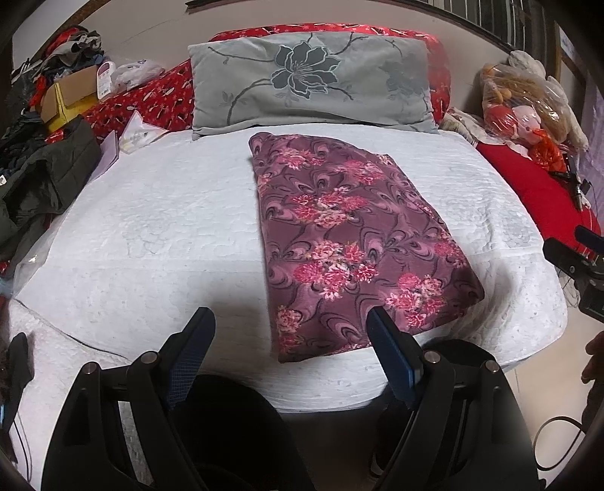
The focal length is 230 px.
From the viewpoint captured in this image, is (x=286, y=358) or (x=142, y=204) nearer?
(x=286, y=358)

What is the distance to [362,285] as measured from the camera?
0.201 meters

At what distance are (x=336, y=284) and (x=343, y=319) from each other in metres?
0.031

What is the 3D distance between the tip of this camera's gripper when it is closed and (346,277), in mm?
86

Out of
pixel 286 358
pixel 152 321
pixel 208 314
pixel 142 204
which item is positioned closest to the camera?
pixel 208 314

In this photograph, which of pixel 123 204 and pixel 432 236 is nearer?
pixel 432 236

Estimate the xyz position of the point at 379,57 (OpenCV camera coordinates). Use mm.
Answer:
(209, -458, 394)

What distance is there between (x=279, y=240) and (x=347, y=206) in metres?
0.079

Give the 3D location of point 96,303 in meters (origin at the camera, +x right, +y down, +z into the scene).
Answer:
(-0.271, 0.078, 0.227)

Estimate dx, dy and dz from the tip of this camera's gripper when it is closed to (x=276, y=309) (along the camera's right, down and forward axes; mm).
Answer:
(-14, 19, 64)

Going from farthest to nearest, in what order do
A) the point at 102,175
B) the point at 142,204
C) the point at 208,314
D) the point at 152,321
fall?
1. the point at 102,175
2. the point at 142,204
3. the point at 152,321
4. the point at 208,314

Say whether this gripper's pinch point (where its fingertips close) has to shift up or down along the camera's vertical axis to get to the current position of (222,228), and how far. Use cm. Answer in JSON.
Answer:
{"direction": "up", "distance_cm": 5.7}

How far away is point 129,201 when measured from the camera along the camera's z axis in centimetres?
32.7

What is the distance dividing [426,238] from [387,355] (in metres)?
0.185

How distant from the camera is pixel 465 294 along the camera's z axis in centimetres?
19.1

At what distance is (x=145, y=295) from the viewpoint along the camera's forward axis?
0.229 meters

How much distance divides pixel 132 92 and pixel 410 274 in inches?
36.22

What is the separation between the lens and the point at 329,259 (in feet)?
0.673

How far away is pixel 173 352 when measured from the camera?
0.235ft

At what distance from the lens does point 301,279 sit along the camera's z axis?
0.196 meters

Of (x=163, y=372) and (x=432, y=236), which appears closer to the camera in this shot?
(x=163, y=372)

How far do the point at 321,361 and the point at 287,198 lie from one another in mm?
171

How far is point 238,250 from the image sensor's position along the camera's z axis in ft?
0.830

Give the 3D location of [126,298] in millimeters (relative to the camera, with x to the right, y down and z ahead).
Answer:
(-206, 64, 228)

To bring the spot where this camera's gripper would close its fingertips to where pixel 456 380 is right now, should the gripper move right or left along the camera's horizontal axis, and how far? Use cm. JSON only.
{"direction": "right", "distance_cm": 5.8}

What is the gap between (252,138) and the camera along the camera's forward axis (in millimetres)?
320

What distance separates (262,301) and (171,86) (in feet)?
2.316
